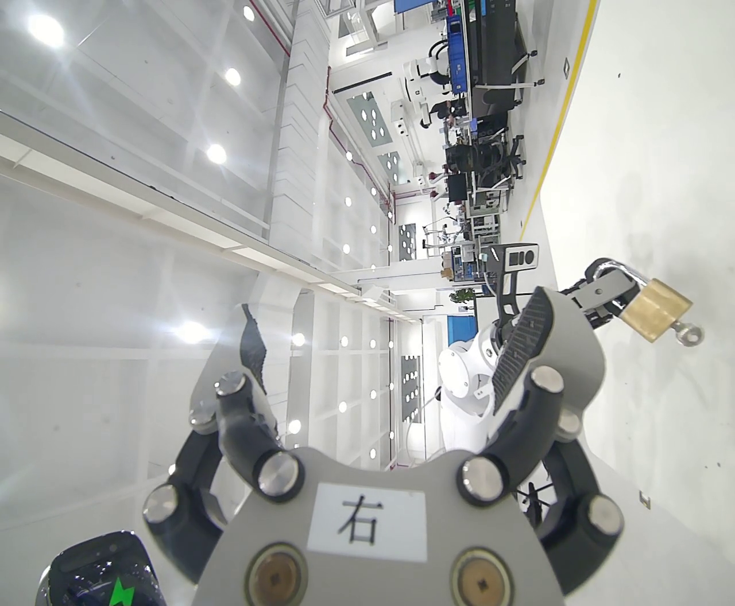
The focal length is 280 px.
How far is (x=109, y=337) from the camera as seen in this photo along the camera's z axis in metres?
2.543

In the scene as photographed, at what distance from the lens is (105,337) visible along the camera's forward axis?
2514 mm

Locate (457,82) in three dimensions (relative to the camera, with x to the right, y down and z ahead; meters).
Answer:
(0.842, -2.146, 2.743)

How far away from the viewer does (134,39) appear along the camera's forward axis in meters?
2.642

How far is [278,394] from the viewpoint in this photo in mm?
3734

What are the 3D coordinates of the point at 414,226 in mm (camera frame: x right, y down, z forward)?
(990, -1597, 6754)

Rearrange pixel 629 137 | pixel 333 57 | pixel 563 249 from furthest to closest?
pixel 333 57 → pixel 563 249 → pixel 629 137

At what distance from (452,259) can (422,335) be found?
196.6 cm

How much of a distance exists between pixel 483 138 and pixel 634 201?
5.126 metres

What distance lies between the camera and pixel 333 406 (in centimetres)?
486.5

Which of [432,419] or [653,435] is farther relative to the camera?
[432,419]

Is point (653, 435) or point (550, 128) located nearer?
point (653, 435)

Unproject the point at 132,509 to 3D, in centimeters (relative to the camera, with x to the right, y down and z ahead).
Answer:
(-252.8, 225.8, 253.1)

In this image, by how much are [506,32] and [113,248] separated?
4.277 metres

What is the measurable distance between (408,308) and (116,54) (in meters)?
6.201

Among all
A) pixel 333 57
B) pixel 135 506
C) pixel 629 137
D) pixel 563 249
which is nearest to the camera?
pixel 629 137

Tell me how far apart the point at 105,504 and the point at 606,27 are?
14.173ft

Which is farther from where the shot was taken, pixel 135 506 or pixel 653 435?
pixel 135 506

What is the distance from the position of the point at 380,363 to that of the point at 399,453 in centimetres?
209.2

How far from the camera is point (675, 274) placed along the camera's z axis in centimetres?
25.1

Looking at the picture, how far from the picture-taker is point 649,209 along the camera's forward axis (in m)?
0.278

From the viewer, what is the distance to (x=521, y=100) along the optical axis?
361.8 cm

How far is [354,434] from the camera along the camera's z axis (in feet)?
17.532
